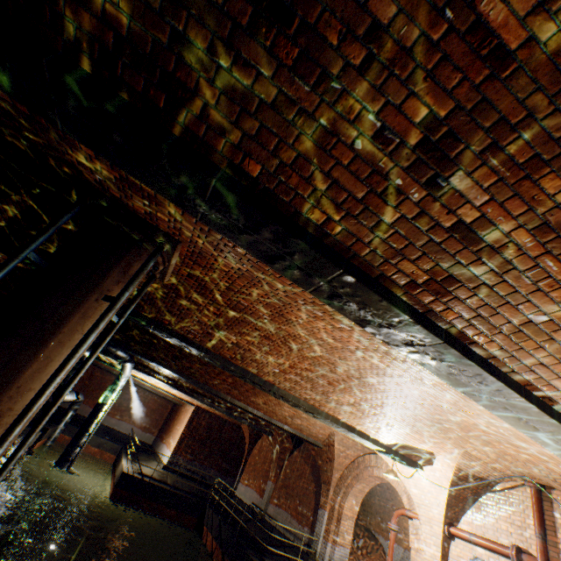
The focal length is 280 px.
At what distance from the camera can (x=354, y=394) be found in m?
6.31

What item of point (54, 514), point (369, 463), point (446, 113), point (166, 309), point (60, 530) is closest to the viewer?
point (446, 113)

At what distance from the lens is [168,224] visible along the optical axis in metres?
3.45

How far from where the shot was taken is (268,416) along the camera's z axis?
1161 cm

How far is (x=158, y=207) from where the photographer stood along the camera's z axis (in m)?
3.12

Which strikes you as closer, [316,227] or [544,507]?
[316,227]

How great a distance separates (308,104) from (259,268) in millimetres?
1902

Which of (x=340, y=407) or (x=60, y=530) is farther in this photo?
(x=60, y=530)

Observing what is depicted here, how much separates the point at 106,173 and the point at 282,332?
11.6ft

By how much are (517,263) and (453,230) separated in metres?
0.57

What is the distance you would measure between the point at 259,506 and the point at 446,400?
1581 centimetres

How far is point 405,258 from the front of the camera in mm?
2314

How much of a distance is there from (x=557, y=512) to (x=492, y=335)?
7.31 metres

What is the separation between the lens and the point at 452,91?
59.8 inches

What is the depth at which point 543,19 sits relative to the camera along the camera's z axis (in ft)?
4.10

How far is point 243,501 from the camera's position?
1698 centimetres

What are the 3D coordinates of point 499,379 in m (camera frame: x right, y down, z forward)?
(2.25, 1.01, 2.88)

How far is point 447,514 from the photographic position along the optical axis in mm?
7762

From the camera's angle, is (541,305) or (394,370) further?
(394,370)

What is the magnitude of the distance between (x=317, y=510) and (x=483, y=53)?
15291 mm

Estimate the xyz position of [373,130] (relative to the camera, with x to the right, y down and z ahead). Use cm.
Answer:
(58, -93, 174)

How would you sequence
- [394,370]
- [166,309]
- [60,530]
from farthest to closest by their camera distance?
[60,530] → [166,309] → [394,370]

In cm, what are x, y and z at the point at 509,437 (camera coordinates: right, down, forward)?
(391, 268, 478)
